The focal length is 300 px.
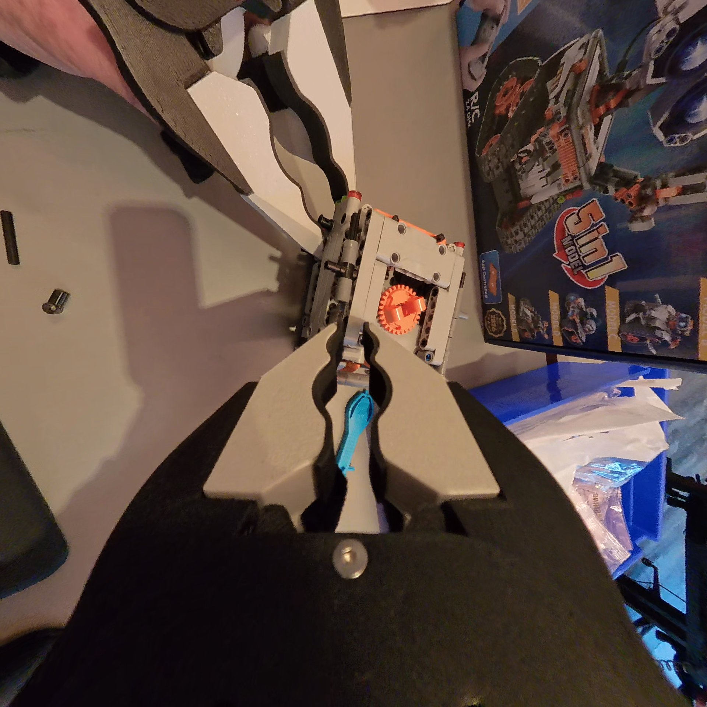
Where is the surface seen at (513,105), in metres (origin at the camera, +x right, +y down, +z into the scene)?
(0.132, -0.204, 0.244)

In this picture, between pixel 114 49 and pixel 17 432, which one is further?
pixel 17 432

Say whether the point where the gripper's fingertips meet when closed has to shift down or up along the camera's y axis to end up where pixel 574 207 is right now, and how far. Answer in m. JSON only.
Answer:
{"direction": "up", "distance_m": 0.092}

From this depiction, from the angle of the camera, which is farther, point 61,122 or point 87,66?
point 61,122

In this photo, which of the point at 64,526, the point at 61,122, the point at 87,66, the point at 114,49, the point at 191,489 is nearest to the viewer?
the point at 191,489

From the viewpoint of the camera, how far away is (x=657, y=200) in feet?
0.578

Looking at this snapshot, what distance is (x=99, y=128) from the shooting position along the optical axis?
7.60 inches

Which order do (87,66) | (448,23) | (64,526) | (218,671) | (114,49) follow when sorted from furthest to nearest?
(448,23)
(64,526)
(87,66)
(114,49)
(218,671)

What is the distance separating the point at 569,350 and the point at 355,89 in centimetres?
28.5

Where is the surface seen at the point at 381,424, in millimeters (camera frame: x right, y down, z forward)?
(7, 19, 79)

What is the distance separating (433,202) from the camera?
0.293 meters

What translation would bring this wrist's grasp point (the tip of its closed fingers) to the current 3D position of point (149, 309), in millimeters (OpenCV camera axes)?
(-149, -17, 63)

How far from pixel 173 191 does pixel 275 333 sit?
12.4 cm

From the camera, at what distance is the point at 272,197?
147 millimetres

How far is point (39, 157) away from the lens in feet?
0.604

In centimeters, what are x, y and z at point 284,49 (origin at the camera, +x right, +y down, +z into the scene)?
(-2.9, -12.7, 12.4)

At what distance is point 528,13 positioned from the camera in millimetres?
219

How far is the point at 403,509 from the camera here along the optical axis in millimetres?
75

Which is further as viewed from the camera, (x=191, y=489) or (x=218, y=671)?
(x=191, y=489)

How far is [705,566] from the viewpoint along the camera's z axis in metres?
1.469

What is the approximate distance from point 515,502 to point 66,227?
280 millimetres

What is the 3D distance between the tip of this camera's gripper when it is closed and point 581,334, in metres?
0.200

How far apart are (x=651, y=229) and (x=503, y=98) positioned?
166 millimetres

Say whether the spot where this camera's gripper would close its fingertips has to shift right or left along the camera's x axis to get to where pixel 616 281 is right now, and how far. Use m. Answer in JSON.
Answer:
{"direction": "right", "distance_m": 0.181}

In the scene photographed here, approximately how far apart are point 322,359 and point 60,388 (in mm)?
212

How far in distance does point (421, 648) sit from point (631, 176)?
26.5 centimetres

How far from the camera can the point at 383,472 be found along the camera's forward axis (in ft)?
0.234
